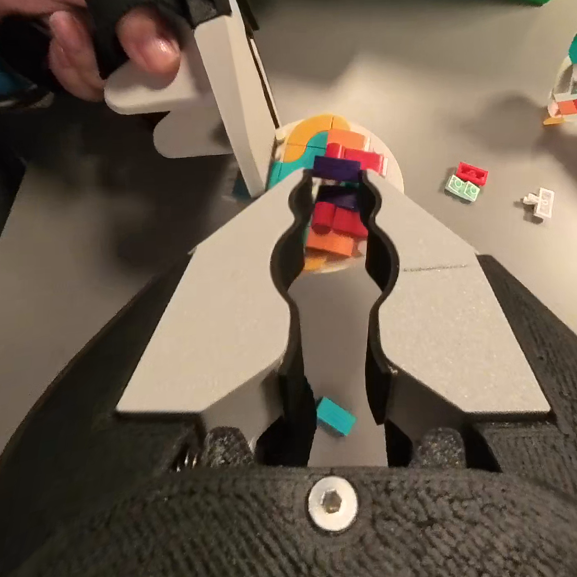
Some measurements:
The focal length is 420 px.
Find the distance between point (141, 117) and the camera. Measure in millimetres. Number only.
226

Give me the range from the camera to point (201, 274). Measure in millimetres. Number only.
93

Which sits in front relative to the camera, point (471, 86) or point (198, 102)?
point (198, 102)

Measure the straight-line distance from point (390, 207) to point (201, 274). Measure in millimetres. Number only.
51

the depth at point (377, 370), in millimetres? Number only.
76

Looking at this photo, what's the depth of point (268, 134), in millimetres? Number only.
149

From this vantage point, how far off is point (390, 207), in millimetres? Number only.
107

